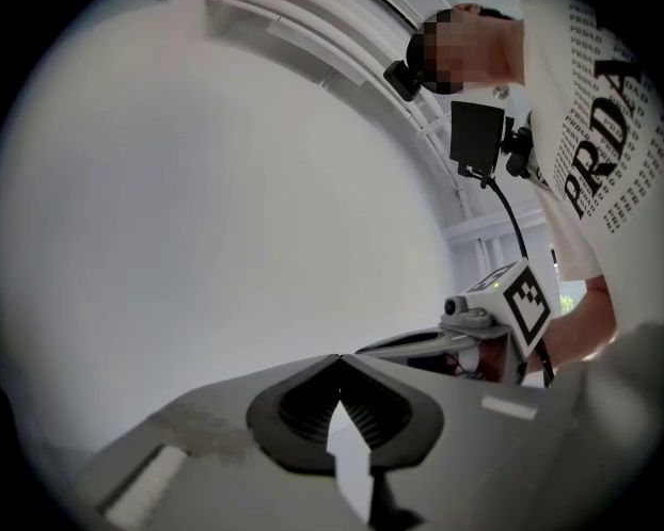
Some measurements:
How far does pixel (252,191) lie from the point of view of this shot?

470 mm

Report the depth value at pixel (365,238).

765 mm

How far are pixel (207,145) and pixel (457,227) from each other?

2392 mm

